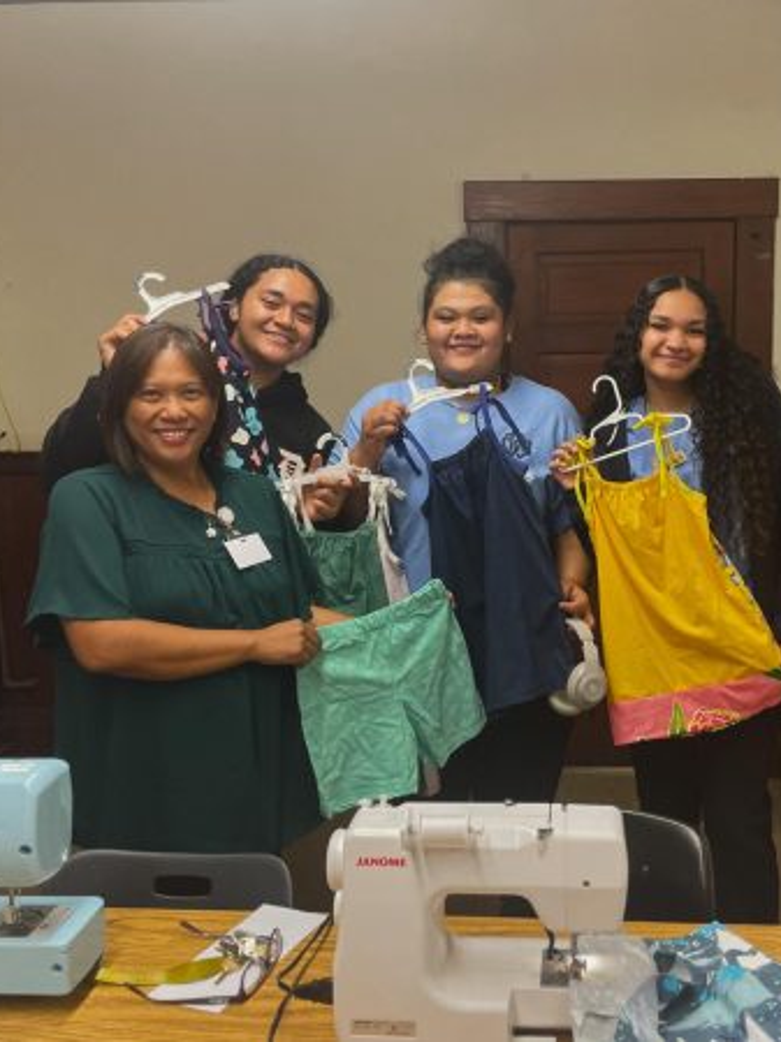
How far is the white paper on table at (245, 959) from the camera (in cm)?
130.7
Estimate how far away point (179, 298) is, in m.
1.884
